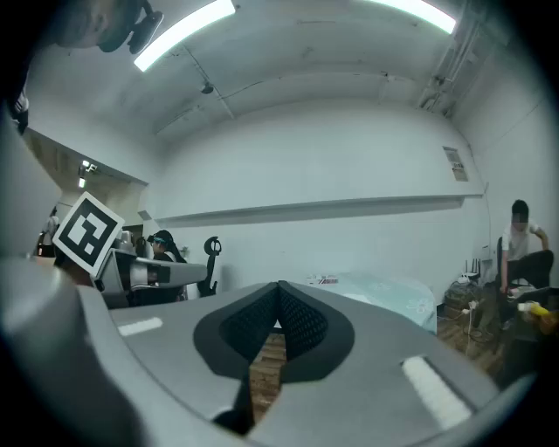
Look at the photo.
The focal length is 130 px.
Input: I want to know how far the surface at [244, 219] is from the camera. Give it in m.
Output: 1.67 meters
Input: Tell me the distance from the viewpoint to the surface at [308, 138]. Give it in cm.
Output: 147 centimeters
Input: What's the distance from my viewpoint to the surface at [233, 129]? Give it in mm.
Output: 1785 millimeters
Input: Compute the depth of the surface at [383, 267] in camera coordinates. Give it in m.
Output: 1.18 meters
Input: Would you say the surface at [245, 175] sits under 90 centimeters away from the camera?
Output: No
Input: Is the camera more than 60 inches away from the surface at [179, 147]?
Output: Yes
